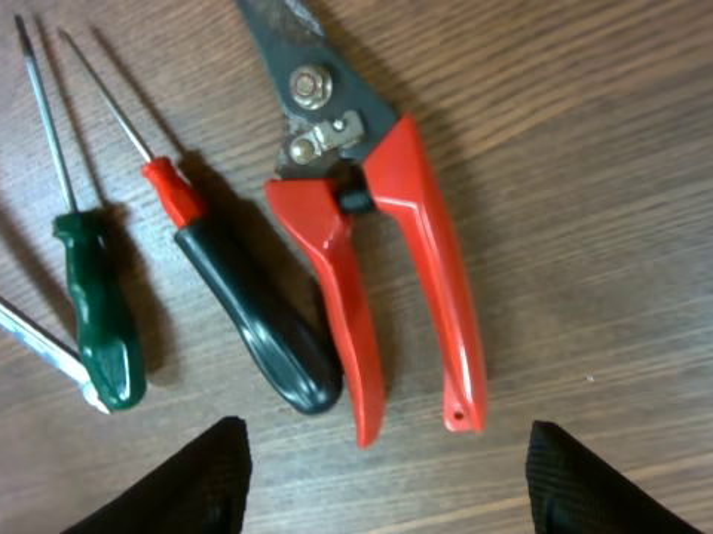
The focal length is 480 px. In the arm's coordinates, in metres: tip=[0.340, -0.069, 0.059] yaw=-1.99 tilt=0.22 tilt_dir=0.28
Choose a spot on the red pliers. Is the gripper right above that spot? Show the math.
Red pliers: at (348, 132)
Spot straight below the gripper: (418, 313)
Gap right in the picture ≈ -0.021 m
Gap up in the picture ≈ 0.059 m
Picture right, in the arm's axes = (cos(yaw), sin(yaw)) = (cos(-1.99), sin(-1.99)) = (-0.407, -0.913)
Picture up, in the arm's axes = (-sin(yaw), cos(yaw)) = (0.913, -0.407)
Move = gap right × picture right + gap up × picture up = -0.021 × (-0.407, -0.913) + 0.059 × (0.913, -0.407) = (0.062, -0.005) m
Goal = tip + move = (0.340, -0.069) + (0.062, -0.005) = (0.402, -0.074) m
Length of the move = √(0.062² + (-0.005)²) = 0.062 m
Lined up (within 0.02 m)? 0.062 ≥ 0.02, so no
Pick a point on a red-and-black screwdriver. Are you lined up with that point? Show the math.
Red-and-black screwdriver: at (294, 358)
Spot straight below the gripper: (418, 313)
Gap right in the picture ≈ -0.039 m
Gap up in the picture ≈ -0.012 m
Picture right, in the arm's axes = (cos(yaw), sin(yaw)) = (cos(-1.99), sin(-1.99)) = (-0.407, -0.913)
Picture up, in the arm's axes = (-sin(yaw), cos(yaw)) = (0.913, -0.407)
Move = gap right × picture right + gap up × picture up = -0.039 × (-0.407, -0.913) + (-0.012) × (0.913, -0.407) = (0.005, 0.040) m
Goal = tip + move = (0.340, -0.069) + (0.005, 0.040) = (0.345, -0.029) m
Length of the move = √(0.005² + 0.040²) = 0.040 m
Lined up (within 0.02 m)? 0.040 ≥ 0.02, so no
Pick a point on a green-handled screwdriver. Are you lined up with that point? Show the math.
Green-handled screwdriver: at (110, 349)
Spot straight below the gripper: (418, 313)
Gap right in the picture ≈ -0.108 m
Gap up in the picture ≈ -0.015 m
Picture right, in the arm's axes = (cos(yaw), sin(yaw)) = (cos(-1.99), sin(-1.99)) = (-0.407, -0.913)
Picture up, in the arm's axes = (-sin(yaw), cos(yaw)) = (0.913, -0.407)
Move = gap right × picture right + gap up × picture up = -0.108 × (-0.407, -0.913) + (-0.015) × (0.913, -0.407) = (0.030, 0.105) m
Goal = tip + move = (0.340, -0.069) + (0.030, 0.105) = (0.370, 0.036) m
Length of the move = √(0.030² + 0.105²) = 0.109 m
Lined up (within 0.02 m)? 0.109 ≥ 0.02, so no
